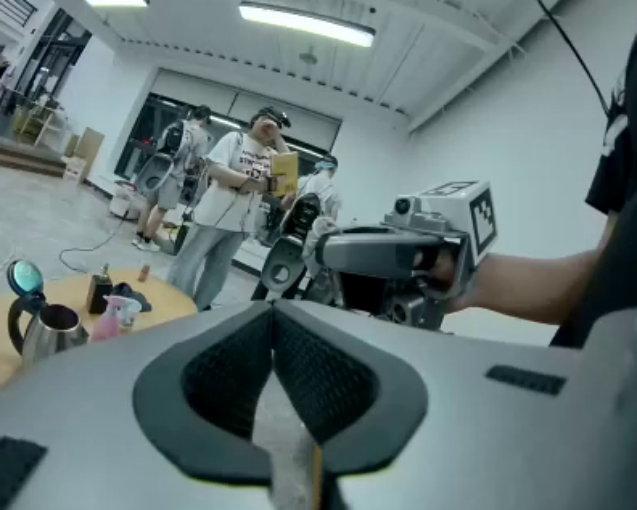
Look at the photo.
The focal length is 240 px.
At what distance from the camera does the point at (x=164, y=250) appear?
Answer: 2.50 m
At what distance from the camera does the point at (x=472, y=238) appear?
Answer: 0.20 m
At what distance from the camera does the point at (x=317, y=69) appear?
Answer: 2.53 m
At what distance from the camera does the point at (x=123, y=44) appear?
Answer: 2.35 m
At what distance from the camera does the point at (x=69, y=134) appear?
Answer: 2.57 m
At what distance from the camera does the point at (x=192, y=251) appear?
Answer: 1.32 m
Where along the depth axis is the point at (x=142, y=222), counting from the camera?
Answer: 2.33 m
